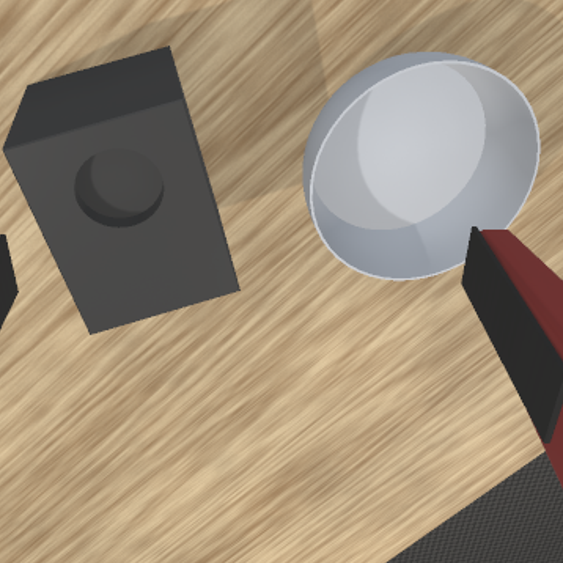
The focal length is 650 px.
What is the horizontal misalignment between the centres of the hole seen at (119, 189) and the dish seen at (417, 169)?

11 cm

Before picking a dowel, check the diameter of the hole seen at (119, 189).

3 cm

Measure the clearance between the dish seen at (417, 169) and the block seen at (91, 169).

3 cm

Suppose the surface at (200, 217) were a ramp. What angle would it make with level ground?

0 degrees

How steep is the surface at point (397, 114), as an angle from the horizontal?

0 degrees

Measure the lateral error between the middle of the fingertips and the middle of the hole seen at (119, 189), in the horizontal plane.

3 cm

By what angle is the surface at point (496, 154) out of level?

68 degrees

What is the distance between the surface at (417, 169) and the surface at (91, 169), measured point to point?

14 cm

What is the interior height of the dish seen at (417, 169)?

3 cm

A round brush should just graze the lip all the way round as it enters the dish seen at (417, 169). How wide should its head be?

9 cm

